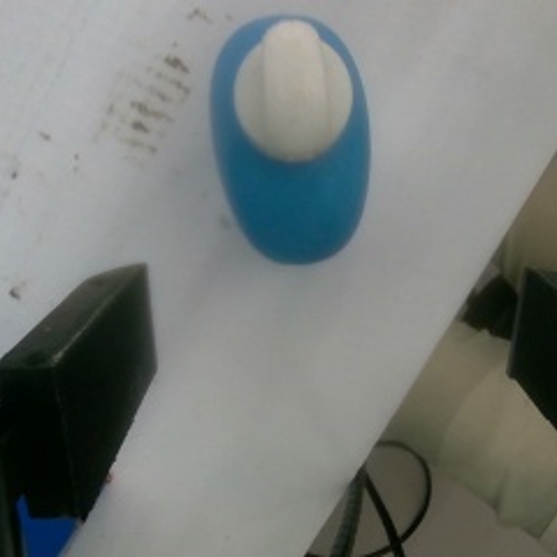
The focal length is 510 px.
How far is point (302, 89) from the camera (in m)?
0.130
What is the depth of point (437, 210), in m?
0.328
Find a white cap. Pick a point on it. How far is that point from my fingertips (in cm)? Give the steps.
Where the fingertips would meet: pixel (326, 312), depth ≈ 11.4 cm
White cap: pixel (291, 80), depth ≈ 12.9 cm
Forward = object depth − fingertip depth = 12.9 − 11.4 = 1.5 cm
Right of the fingertips ≈ -0.8 cm
Down from the fingertips ≈ -5.9 cm
Distance = √(forward² + right² + down²) = √(1.5² + (-0.8)² + (-5.9)²) = 6.1 cm
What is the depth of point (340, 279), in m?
0.331
